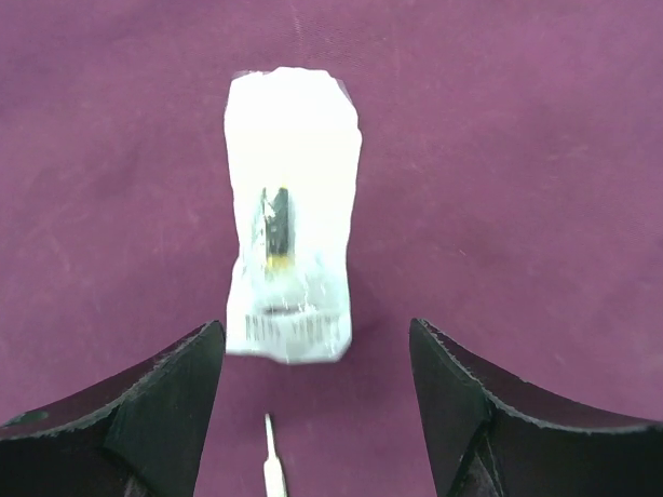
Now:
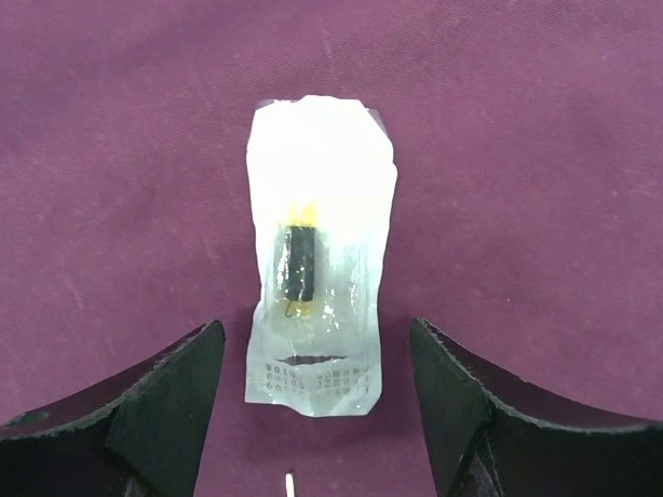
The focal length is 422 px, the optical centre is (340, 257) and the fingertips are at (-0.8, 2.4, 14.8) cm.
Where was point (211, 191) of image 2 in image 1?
[190, 157]
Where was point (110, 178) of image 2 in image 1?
[95, 144]
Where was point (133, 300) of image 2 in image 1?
[118, 261]
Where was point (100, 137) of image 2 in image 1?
[85, 105]
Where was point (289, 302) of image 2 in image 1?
[266, 257]
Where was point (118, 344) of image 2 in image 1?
[104, 303]
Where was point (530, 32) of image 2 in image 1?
[478, 13]
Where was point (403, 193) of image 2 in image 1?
[367, 157]
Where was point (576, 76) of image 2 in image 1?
[517, 52]
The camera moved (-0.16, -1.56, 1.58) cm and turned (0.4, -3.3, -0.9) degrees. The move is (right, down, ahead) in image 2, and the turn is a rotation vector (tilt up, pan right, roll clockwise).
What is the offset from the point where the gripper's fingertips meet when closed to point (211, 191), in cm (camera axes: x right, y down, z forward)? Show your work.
Same point in image 1: (190, 157)
Lens distortion: small
Corrected for the turn = (190, 157) rotated by (-0.4, 3.3, 0.9) degrees = (219, 160)
Parallax in y = 160 - 191 = -31 px
Pixels from centre = 160 - 257 = -97 px
Depth = (focal length * move down - pixels from centre * move ahead) / parallax = (422 * (-1.56) - (-97) * 1.58) / (-31) = (-658.32 - (-153.26)) / (-31) = -505.06 / (-31) = 16.3 cm
Right of the camera = (x - centre x) * depth / focal length = (211 - 340) * 16.3 / 422 = -5.0 cm
Down from the camera = (y - centre y) * depth / focal length = (191 - 257) * 16.3 / 422 = -2.5 cm
From the fingertips = (right, down, depth) - fingertips = (-5.0, -2.5, 16.3) - (-0.8, 2.4, 14.8) = (-4.2, -4.9, 1.5) cm
Would closing now pinch that exact spot? no
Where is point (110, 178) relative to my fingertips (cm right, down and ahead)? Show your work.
Same point in image 1: (95, 144)
Lens distortion: small
Corrected for the turn = (95, 144) rotated by (-0.4, 3.3, 0.9) degrees = (129, 147)
Parallax in y = 147 - 178 = -31 px
Pixels from centre = 147 - 257 = -110 px
Depth = (focal length * move down - pixels from centre * move ahead) / parallax = (422 * (-1.56) - (-110) * 1.58) / (-31) = (-658.32 - (-173.8)) / (-31) = -484.52 / (-31) = 15.6 cm
Right of the camera = (x - centre x) * depth / focal length = (110 - 340) * 15.6 / 422 = -8.5 cm
Down from the camera = (y - centre y) * depth / focal length = (178 - 257) * 15.6 / 422 = -2.9 cm
From the fingertips = (right, down, depth) - fingertips = (-8.5, -2.9, 15.6) - (-0.8, 2.4, 14.8) = (-7.7, -5.3, 0.8) cm
Would closing now pinch that exact spot? no
